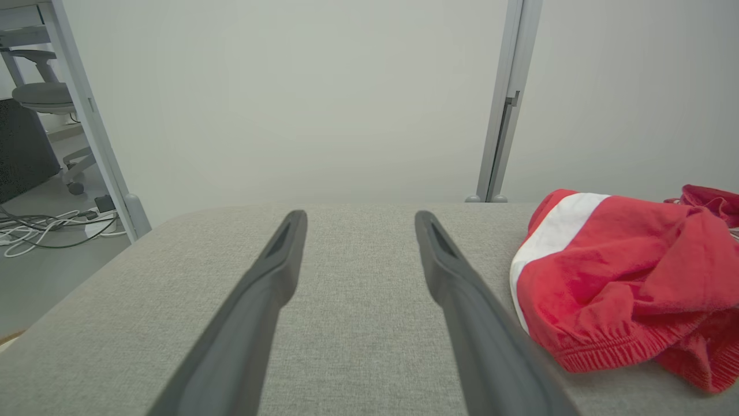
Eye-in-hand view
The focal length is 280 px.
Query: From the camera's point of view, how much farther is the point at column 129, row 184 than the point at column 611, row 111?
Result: 141 mm
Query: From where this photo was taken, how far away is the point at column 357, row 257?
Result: 316 mm
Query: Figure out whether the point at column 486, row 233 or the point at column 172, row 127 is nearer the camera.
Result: the point at column 486, row 233
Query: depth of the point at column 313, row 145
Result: 693 mm
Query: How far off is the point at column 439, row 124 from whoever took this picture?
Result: 658 mm
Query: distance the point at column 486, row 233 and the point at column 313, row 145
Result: 476 mm
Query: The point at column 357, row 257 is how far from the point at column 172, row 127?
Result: 648 mm
